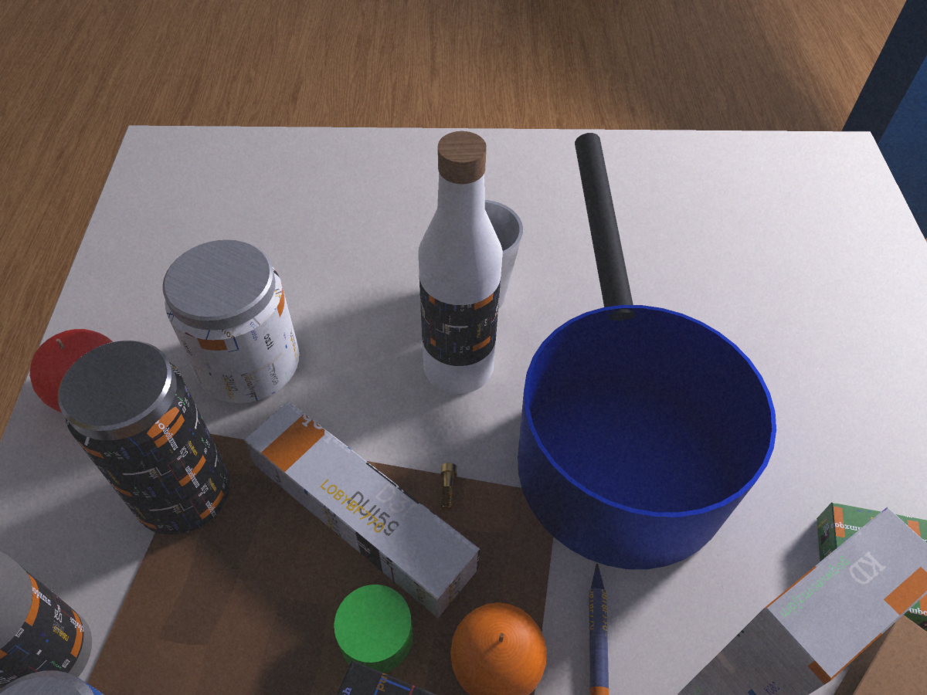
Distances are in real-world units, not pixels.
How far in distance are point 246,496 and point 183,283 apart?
0.542 ft

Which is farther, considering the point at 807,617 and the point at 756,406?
the point at 756,406

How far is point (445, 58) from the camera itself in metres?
2.23

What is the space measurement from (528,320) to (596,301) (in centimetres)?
6.7

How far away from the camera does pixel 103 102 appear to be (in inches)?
81.89

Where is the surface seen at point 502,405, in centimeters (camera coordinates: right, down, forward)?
(3.2, 4.8, 63.3)

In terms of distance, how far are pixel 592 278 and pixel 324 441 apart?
0.991ft

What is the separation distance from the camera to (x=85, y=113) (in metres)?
2.05

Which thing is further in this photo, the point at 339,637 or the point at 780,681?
the point at 339,637

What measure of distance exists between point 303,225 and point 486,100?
1.48 m

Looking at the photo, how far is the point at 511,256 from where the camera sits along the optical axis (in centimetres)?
63.2

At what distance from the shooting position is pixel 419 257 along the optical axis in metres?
0.54

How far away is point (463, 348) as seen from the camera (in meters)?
0.59

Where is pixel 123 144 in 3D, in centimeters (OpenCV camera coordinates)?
(-36.4, -21.7, 82.4)

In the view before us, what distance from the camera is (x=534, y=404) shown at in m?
0.60

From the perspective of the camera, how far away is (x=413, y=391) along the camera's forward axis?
2.101ft

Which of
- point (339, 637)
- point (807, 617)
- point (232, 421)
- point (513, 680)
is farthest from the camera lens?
point (232, 421)
